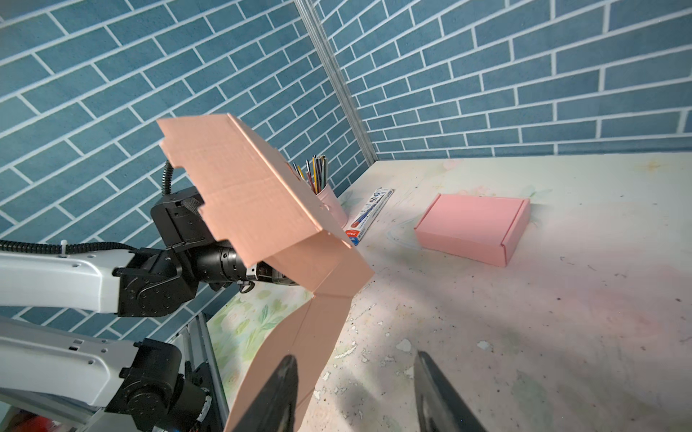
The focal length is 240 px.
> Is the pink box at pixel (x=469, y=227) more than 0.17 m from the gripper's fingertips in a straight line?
Yes
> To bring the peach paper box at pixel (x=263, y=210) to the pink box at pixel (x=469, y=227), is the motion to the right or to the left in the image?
Right
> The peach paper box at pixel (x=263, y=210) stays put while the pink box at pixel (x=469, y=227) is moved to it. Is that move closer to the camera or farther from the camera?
Closer
